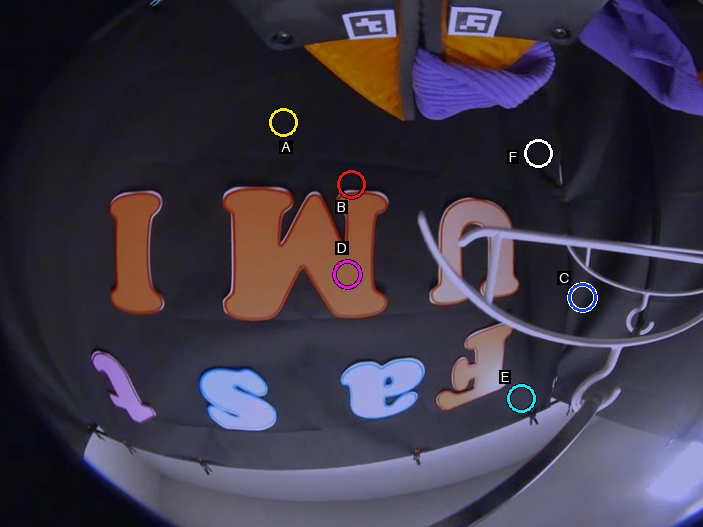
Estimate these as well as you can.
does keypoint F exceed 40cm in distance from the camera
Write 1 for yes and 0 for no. 1
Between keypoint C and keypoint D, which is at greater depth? Keypoint C
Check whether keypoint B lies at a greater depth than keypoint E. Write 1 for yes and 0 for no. 0
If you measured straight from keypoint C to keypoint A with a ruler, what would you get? 134.1cm
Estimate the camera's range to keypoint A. 64.3cm
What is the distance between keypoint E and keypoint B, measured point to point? 129.6cm
